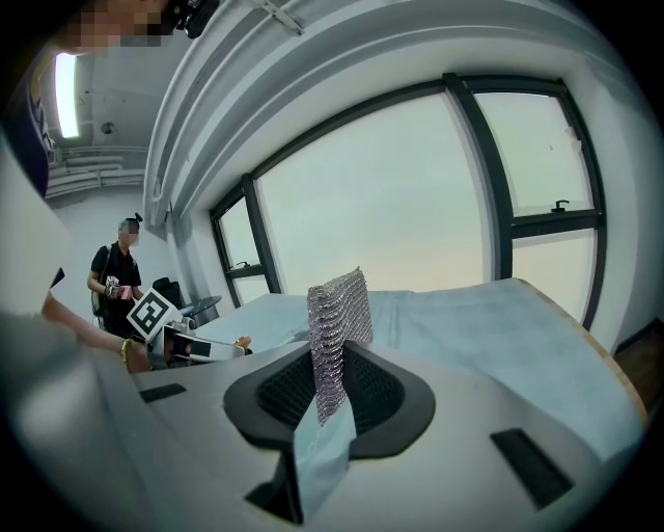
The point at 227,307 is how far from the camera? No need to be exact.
About 185 cm
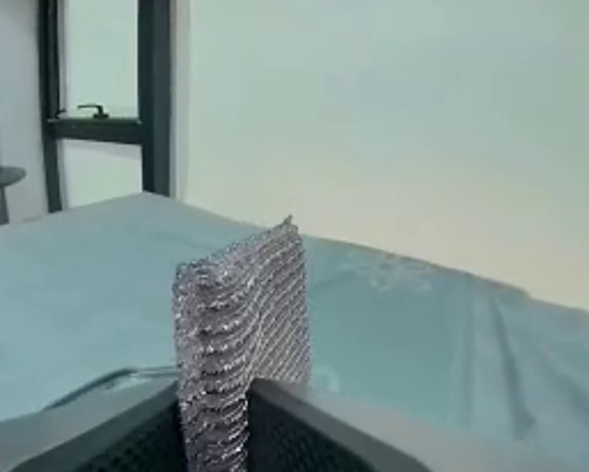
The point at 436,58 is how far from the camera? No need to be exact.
About 79 cm
